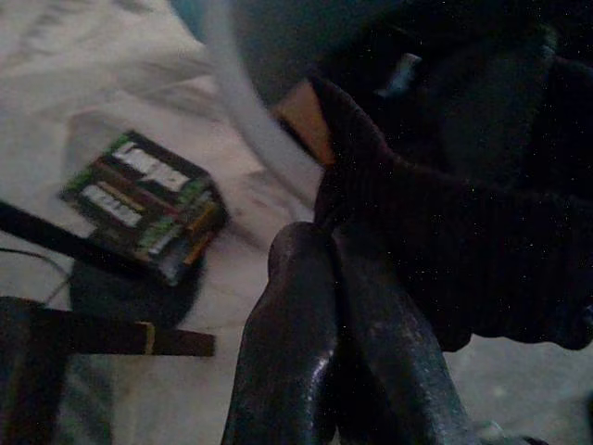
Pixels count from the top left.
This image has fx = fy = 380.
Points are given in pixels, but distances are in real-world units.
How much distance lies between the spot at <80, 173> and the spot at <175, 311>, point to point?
About 12.2 inches.
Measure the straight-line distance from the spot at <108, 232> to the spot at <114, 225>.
About 0.6 inches.
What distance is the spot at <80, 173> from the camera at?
About 26.9 inches.
